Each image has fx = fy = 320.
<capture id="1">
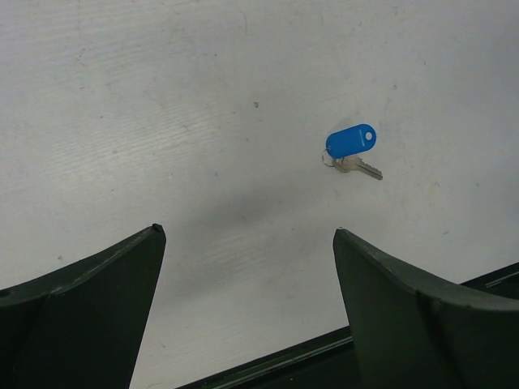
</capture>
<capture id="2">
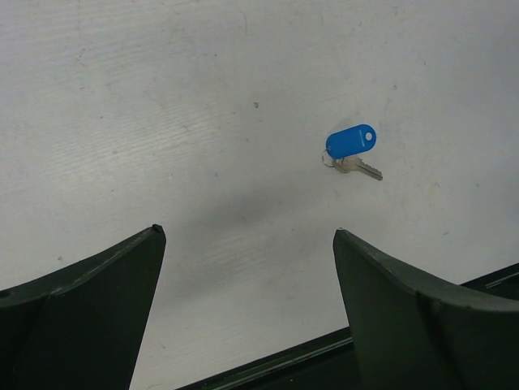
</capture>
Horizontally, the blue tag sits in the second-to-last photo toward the right.
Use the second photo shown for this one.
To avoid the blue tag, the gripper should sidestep left.
